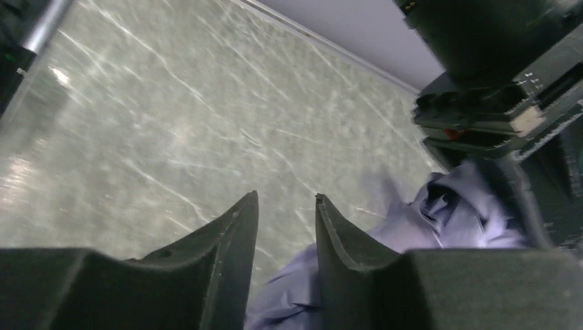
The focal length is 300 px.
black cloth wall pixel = Not in this picture
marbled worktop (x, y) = (152, 130)
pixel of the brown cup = Not found
